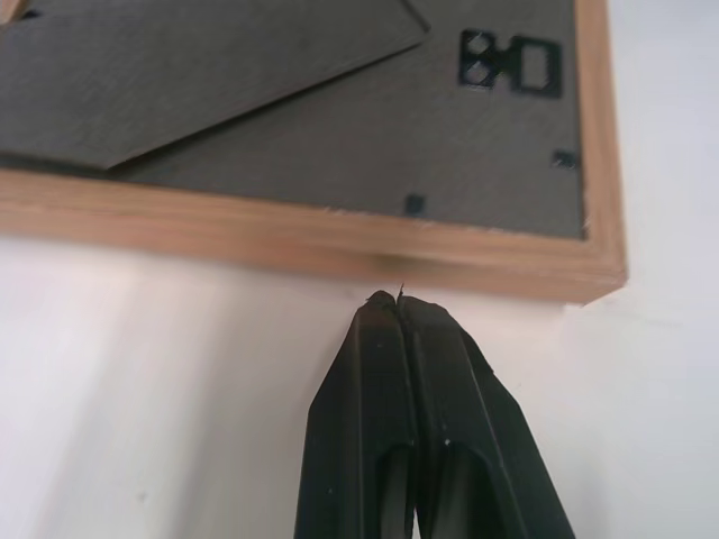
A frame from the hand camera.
Work out how far the point at <34, 515> is from the camera's viewpoint. Report lengths in cm. 9.8 cm
What's the camera's distance to the point at <535, 476>? Report lengths in cm. 5.7 cm
Now determine: the point at <433, 399> or the point at <611, 174>, which is farther from the camera? the point at <611, 174>
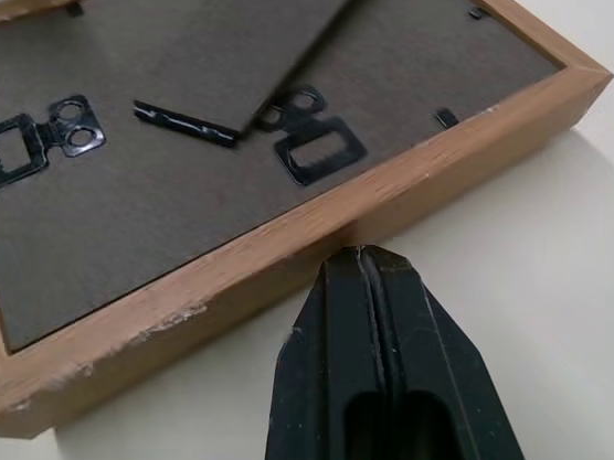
Work out how far the point at <67, 124> is from the camera's viewpoint. Report lengths in cm. 11.1 cm
What's the camera's distance to the point at <219, 297>? Report lengths in cm. 8.8 cm
Now determine: the point at <255, 332> or the point at <198, 1>, which is farther from the camera? the point at <198, 1>
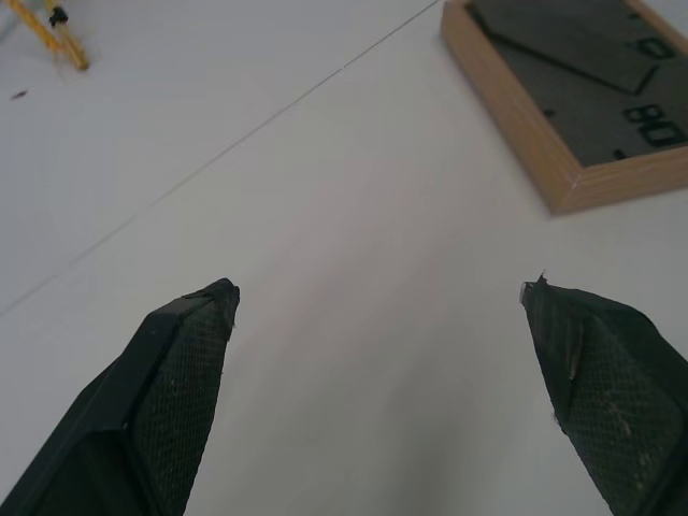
Work out how far the point at <120, 237> is from the camera's viewpoint. Report lengths in cm. 21.8 cm
What's the camera's distance to the point at <363, 69>? Report lengths in cm. 27.8 cm
Now determine: the point at <641, 340> or the point at <516, 116>, which is farther from the camera? the point at <516, 116>
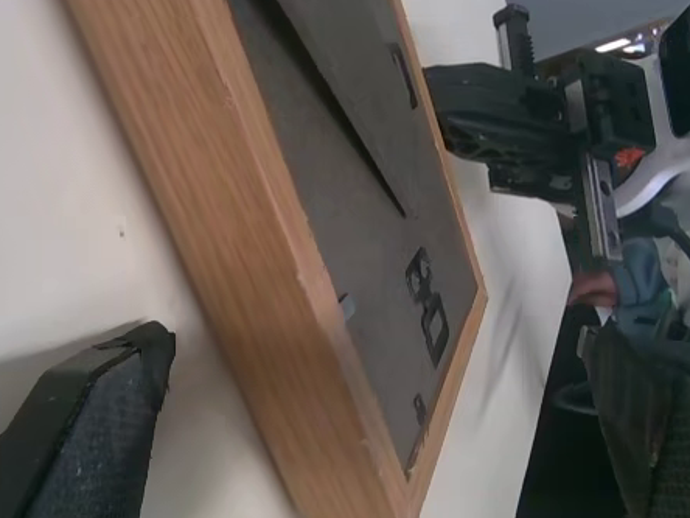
Work out how far the point at <317, 78> is from the camera's viewpoint. Report lengths in cm. 12.1 cm
What's the camera's distance to the point at <661, 414>? Report lengths in cm. 7.7 cm
Now determine: the point at <156, 283> or the point at <24, 269>, which is farther from the camera? the point at <156, 283>
